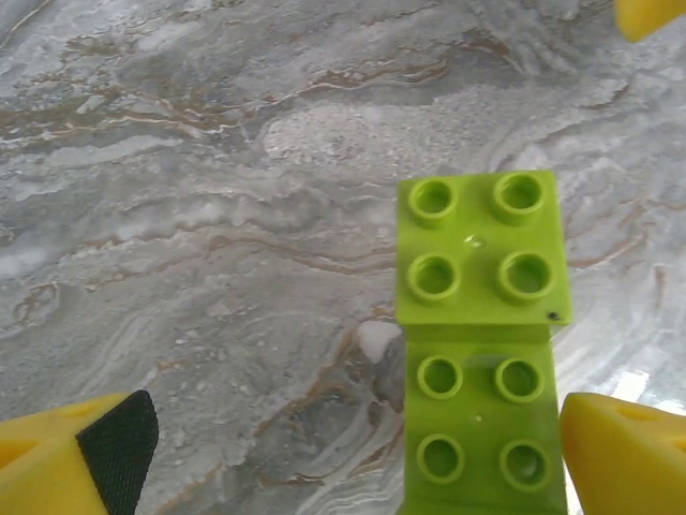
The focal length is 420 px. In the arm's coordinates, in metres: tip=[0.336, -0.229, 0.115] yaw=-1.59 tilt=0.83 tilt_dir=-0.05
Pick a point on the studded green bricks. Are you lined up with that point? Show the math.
Studded green bricks: at (479, 253)
Going straight down, the gripper lands at: (346, 421)
Error right in the image ≈ 0.025 m
Error up in the image ≈ 0.032 m
Image right, in the arm's axes = (cos(yaw), sin(yaw)) = (cos(-1.59), sin(-1.59)) = (-0.019, -1.000)
Image up, in the arm's axes = (-sin(yaw), cos(yaw)) = (1.000, -0.019)
Move = error right · image right + error up · image up = 0.025 · (-0.019, -1.000) + 0.032 · (1.000, -0.019) = (0.032, -0.026) m
New position = tip + move = (0.336, -0.229) + (0.032, -0.026) = (0.368, -0.255) m
Length of the move = √(0.032² + (-0.026)²) = 0.041 m
Lined up (within 0.02 m)? 0.041 ≥ 0.02, so no
